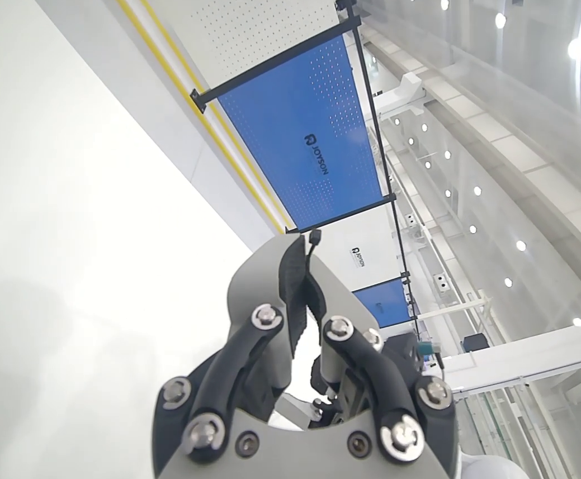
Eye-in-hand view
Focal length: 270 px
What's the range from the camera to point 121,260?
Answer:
26.8 cm
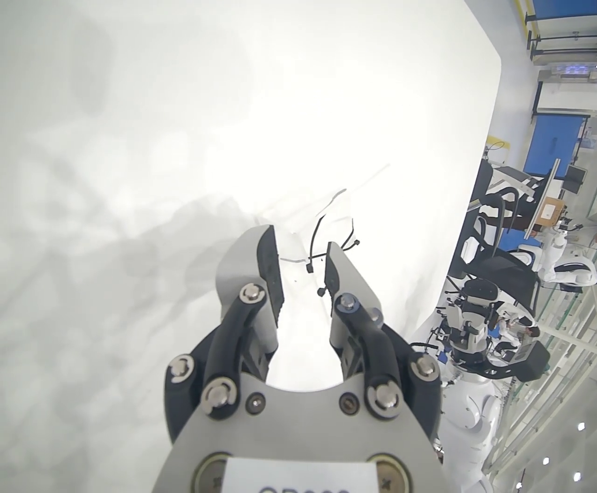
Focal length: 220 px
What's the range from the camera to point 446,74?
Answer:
25.2 cm
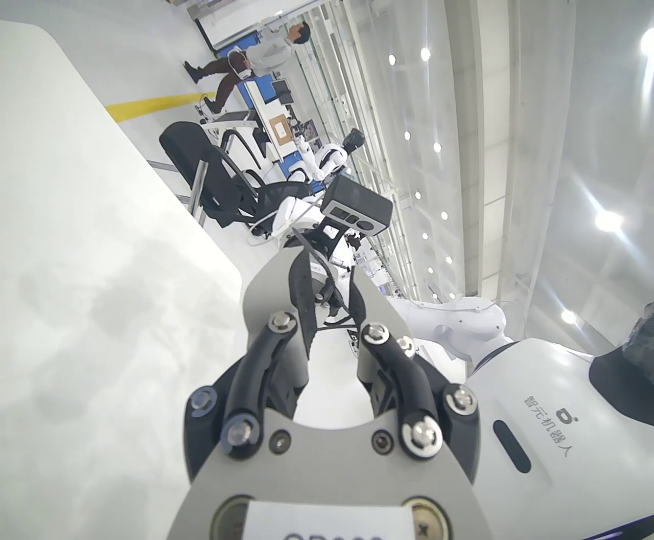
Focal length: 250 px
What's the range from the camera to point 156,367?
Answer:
31.4 cm
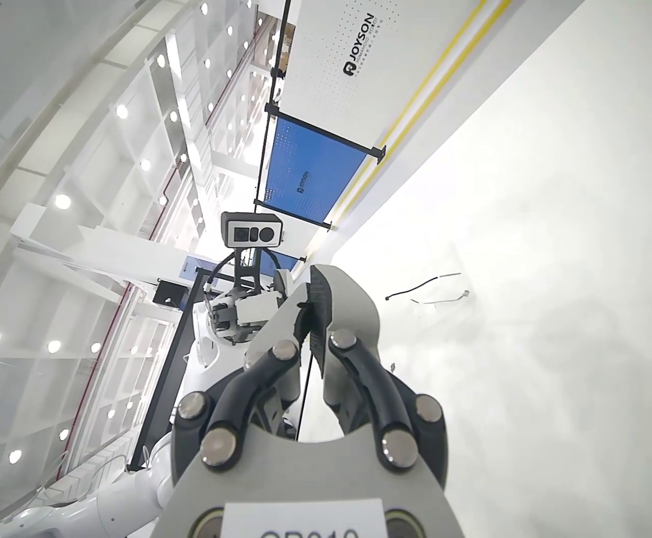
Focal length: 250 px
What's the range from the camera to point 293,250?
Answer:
323.2 cm
